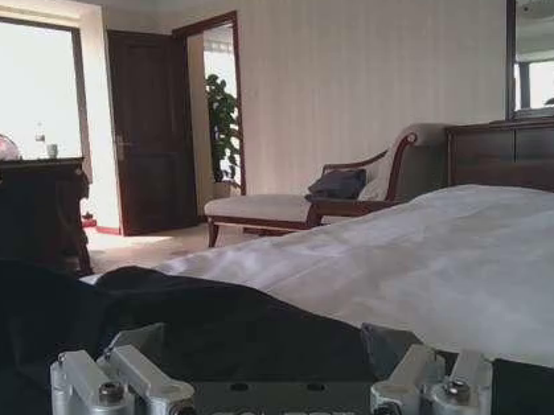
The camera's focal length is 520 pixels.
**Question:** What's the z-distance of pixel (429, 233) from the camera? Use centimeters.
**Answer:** Around 91.7 cm

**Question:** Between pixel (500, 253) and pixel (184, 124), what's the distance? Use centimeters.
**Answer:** Around 501.4 cm

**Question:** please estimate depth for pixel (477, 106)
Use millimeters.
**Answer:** Around 3594 mm

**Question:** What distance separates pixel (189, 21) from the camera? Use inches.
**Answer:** Around 206.1 in

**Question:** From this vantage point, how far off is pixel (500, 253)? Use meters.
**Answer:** Around 0.769 m

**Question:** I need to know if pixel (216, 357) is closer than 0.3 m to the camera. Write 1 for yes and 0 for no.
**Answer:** 0

